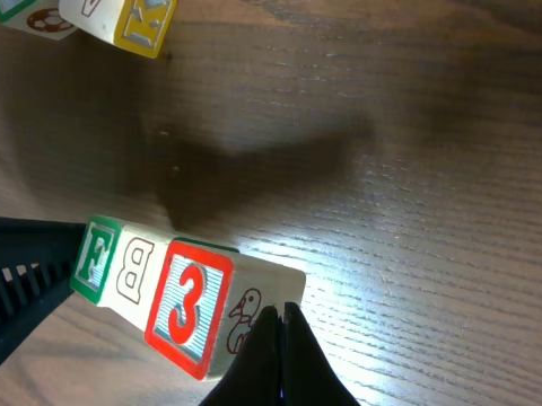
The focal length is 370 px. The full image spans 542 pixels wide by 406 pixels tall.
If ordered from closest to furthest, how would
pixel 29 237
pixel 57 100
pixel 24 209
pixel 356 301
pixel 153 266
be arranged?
pixel 153 266, pixel 29 237, pixel 356 301, pixel 57 100, pixel 24 209

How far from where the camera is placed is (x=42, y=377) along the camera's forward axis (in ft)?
0.776

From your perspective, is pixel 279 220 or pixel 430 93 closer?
pixel 430 93

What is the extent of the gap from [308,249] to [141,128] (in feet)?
0.332

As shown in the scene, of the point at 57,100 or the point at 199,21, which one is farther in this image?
the point at 57,100

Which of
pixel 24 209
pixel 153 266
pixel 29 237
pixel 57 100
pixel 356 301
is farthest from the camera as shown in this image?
pixel 24 209

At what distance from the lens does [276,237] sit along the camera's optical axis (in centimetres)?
16.9

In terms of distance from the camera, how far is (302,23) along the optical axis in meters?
0.149

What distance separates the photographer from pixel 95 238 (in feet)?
0.461

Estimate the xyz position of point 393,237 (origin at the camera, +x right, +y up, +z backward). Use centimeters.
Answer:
(5.1, -1.4, -15.2)

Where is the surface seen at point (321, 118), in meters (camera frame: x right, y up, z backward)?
(0.021, 0.035, -0.153)

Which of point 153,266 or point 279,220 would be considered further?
point 279,220

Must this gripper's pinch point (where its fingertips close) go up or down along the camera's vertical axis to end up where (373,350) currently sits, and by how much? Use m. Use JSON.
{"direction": "down", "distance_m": 0.031}

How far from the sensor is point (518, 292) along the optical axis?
14.1cm

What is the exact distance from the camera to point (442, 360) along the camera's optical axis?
0.155 meters

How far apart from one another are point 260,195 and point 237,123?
34 millimetres

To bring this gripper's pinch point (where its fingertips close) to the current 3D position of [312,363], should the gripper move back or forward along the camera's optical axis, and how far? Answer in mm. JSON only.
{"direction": "back", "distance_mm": 31}

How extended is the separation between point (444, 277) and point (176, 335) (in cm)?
10.8

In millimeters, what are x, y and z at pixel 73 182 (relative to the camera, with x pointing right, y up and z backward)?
(-109, 12, -201)

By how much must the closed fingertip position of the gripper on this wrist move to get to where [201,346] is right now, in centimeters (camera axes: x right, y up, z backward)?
(-1.8, -0.3, 0.0)

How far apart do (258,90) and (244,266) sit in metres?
0.091

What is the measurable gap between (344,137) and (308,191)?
0.091 ft

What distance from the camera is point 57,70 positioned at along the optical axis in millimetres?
192

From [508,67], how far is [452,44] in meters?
0.021

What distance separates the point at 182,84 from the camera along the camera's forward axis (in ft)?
0.560

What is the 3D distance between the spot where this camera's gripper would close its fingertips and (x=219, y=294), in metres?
0.017

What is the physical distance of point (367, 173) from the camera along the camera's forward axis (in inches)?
5.96
